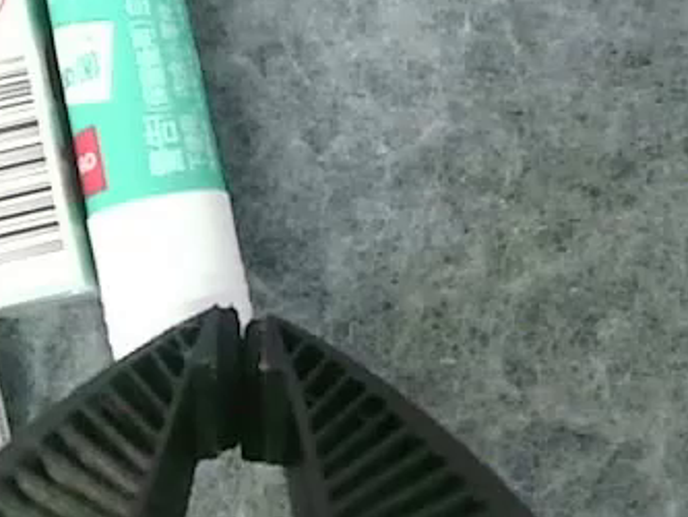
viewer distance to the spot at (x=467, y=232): 14.1 centimetres
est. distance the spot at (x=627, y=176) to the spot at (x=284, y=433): 6.7 centimetres
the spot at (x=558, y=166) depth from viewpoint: 14.2 centimetres
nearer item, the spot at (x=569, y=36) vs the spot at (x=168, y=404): the spot at (x=168, y=404)
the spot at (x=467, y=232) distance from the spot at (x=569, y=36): 3.5 centimetres
